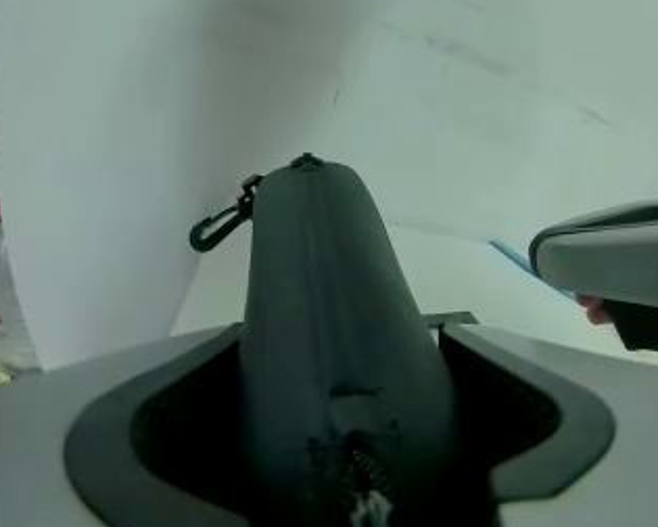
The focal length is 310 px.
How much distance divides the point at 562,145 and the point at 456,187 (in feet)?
0.745

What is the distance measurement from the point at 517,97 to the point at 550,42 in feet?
0.358

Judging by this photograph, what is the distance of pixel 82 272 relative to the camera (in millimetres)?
495

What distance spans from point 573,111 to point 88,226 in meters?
0.844

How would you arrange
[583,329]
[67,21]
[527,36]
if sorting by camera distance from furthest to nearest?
[583,329] > [527,36] > [67,21]

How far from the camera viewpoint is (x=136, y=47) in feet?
1.004

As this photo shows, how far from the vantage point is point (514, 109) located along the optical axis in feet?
1.341

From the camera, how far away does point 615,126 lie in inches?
17.43

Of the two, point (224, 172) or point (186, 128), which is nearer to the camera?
point (186, 128)

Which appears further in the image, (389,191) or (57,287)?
(57,287)

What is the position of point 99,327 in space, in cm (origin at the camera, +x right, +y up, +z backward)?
(-45.1, -14.6, -56.9)

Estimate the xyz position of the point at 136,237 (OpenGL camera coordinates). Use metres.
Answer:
(-0.306, 0.030, -0.466)

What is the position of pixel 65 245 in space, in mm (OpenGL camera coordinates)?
(-451, 7, -463)

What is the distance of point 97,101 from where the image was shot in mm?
339

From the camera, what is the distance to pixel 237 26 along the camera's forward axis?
0.308m

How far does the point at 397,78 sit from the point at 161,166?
35.5 centimetres

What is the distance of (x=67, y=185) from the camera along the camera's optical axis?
40.3cm

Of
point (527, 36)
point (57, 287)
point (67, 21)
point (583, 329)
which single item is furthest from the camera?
point (57, 287)

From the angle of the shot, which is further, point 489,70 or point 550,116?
point 550,116

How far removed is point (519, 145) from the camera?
1.462 feet

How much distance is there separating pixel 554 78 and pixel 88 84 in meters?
0.709

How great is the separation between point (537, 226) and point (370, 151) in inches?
15.08

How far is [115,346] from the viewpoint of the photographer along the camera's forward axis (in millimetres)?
601
